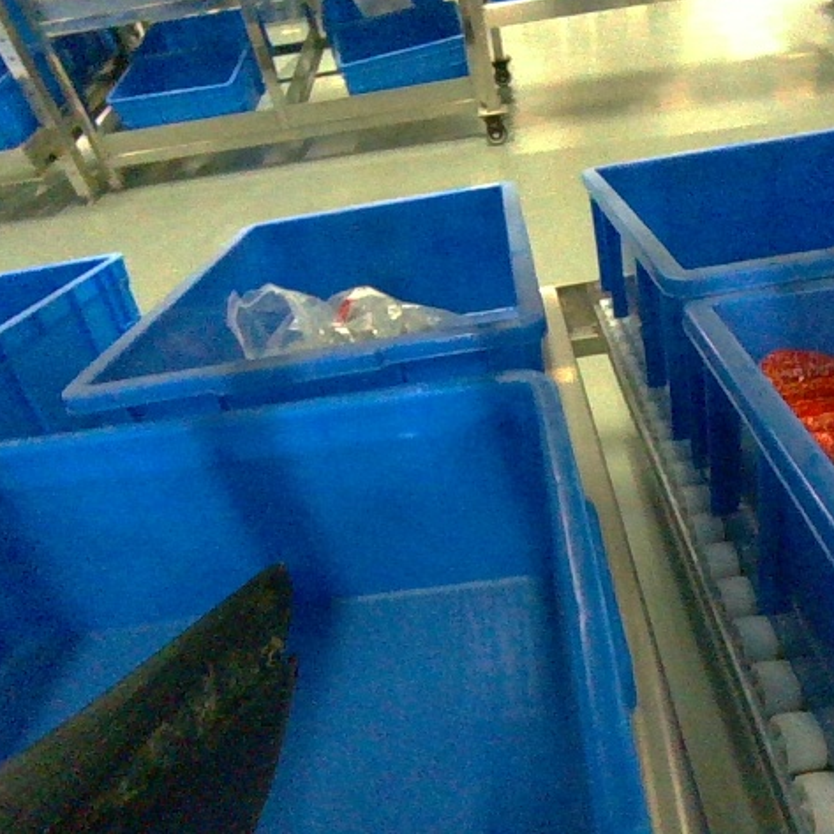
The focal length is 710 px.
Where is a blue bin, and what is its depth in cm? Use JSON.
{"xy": [20, 332], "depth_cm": 72.8}
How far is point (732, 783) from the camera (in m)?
0.39
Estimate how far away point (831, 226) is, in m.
0.93
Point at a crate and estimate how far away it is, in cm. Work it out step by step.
Location: (177, 349)
Edges: (136, 326), (535, 274)
Span in the image = sqrt((535 - 136)^2 + (326 - 274)^2) = 402 px
Real span ≈ 35.9 cm
Distance = focal length * real span / span in the image = 710 * 35.9 / 402 = 63.4 cm
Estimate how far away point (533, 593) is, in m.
0.47
